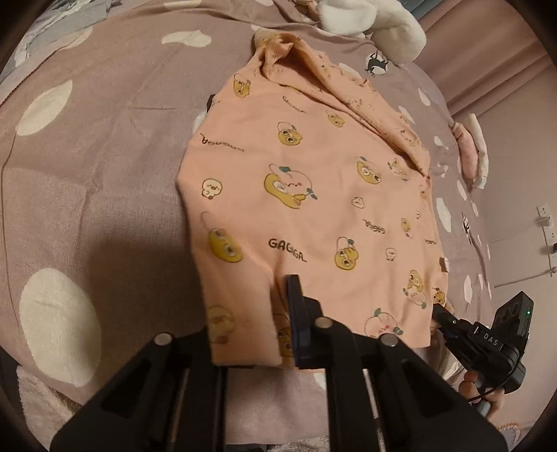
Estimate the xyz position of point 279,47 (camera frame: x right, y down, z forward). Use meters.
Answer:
(0.000, -0.194, 0.169)

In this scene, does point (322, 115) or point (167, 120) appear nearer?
point (167, 120)

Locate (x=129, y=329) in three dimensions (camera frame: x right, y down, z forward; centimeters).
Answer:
(-7.5, 5.1, 7.9)

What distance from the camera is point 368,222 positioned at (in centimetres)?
17.6

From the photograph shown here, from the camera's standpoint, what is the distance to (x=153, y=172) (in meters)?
0.110

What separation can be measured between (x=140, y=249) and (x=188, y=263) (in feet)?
0.092

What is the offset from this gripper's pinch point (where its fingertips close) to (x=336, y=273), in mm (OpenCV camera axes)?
(40, -3, 14)

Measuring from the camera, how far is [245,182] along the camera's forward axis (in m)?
0.132

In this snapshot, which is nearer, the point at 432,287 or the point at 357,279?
the point at 357,279

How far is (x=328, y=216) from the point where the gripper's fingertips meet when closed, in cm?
6.3

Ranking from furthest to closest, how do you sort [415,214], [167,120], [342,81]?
[342,81]
[415,214]
[167,120]

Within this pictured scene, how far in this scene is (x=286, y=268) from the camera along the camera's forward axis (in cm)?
12.7

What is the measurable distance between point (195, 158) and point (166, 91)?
8.0cm

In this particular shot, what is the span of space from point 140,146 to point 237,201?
0.076m

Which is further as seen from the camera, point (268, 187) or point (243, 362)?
point (268, 187)

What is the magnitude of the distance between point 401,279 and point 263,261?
144 mm

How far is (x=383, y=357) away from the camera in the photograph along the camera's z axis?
5.8cm

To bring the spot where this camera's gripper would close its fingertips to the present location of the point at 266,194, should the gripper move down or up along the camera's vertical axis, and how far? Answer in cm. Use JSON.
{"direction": "up", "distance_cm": 5.6}

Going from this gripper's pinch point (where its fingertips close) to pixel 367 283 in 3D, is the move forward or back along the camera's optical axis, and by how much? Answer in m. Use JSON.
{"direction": "forward", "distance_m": 0.025}

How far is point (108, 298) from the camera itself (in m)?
0.078

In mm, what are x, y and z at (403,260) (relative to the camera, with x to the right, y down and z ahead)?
(125, 33, 189)

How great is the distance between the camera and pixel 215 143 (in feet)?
0.432

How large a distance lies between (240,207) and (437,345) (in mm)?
298

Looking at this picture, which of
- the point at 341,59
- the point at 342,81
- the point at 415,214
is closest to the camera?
the point at 415,214

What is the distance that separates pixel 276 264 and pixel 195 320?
5.7cm

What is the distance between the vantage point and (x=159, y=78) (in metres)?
0.131

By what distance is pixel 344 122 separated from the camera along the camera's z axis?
22.4 centimetres
